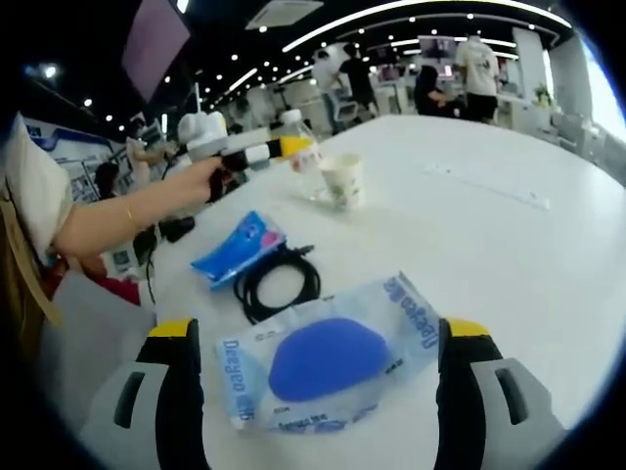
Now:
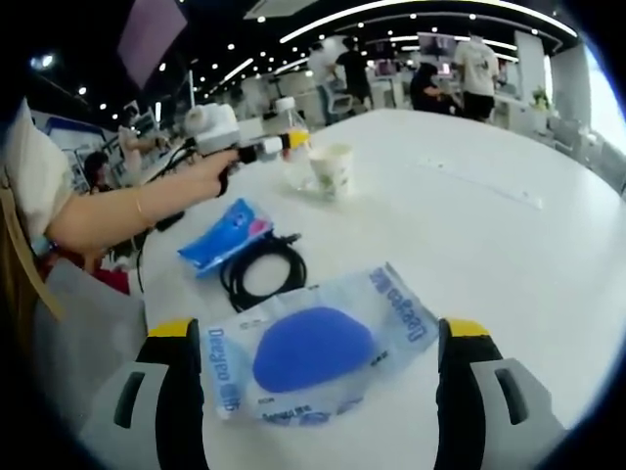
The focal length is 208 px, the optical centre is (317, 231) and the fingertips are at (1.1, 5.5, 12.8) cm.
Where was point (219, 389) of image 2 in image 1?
[235, 399]
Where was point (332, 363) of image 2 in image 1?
[347, 372]
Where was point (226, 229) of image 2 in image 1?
[239, 241]
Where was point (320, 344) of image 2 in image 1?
[335, 353]
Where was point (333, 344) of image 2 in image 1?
[348, 353]
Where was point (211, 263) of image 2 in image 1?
[225, 276]
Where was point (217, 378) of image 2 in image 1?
[233, 389]
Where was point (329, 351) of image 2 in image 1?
[344, 360]
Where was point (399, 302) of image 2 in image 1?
[413, 310]
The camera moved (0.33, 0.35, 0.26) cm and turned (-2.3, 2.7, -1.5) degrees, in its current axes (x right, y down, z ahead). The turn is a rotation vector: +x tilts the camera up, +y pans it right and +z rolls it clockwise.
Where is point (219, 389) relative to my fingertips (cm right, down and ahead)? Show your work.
In image 1: (235, 399)
Lens distortion: too large to triangulate
Depth by eye ≈ 13.4 cm
Right of the camera ≈ -9.0 cm
Down from the camera ≈ 14.5 cm
From the fingertips = (right, down, depth) - fingertips = (-9.0, 14.5, 13.4) - (1.1, 5.5, 12.8) = (-10.1, 9.0, 0.6) cm
Between the fingers? no
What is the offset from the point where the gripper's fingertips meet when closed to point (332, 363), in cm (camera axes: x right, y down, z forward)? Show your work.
In image 1: (347, 372)
Lens distortion: too large to triangulate
Depth by eye ≈ 14.7 cm
Right of the camera ≈ 1.2 cm
Down from the camera ≈ 11.0 cm
From the fingertips = (right, down, depth) - fingertips = (1.2, 11.0, 14.7) - (1.1, 5.5, 12.8) = (0.1, 5.5, 1.9) cm
Between the fingers? no
